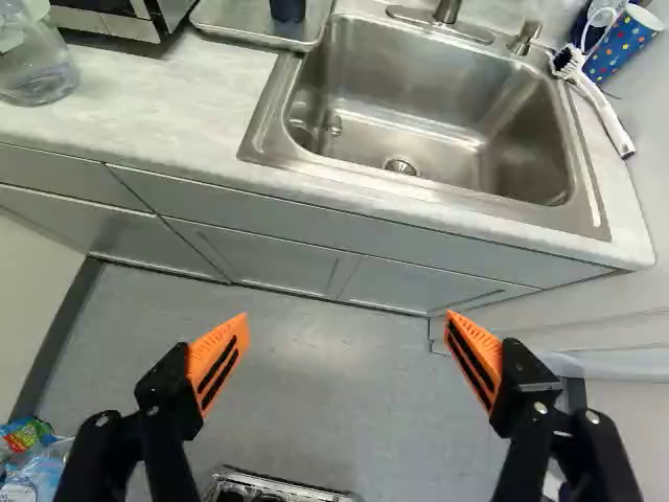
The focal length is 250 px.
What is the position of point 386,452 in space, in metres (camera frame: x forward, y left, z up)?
(1.005, -0.170, -0.772)

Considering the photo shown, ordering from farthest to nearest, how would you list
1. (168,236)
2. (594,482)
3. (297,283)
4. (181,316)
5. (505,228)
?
(181,316) → (297,283) → (168,236) → (505,228) → (594,482)

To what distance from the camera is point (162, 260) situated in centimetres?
92.2

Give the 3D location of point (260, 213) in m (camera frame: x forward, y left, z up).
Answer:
(0.455, 0.152, 0.087)

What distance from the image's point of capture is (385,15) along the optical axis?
0.553 m

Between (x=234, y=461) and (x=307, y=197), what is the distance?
1065 mm

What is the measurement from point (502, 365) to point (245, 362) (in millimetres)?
1107

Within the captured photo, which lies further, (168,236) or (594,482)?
(168,236)

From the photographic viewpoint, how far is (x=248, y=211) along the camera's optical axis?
0.455m

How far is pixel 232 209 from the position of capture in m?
0.456

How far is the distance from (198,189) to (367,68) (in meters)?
0.520

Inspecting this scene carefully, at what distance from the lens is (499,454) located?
1.052 meters

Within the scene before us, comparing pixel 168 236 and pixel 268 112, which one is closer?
pixel 268 112

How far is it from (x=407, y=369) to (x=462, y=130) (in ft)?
3.146

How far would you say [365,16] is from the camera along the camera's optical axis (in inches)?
21.43

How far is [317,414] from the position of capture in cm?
101.6

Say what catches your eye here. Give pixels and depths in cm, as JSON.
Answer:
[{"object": "tray", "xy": [235, 21], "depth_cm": 44.8}]

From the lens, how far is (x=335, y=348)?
1109 millimetres
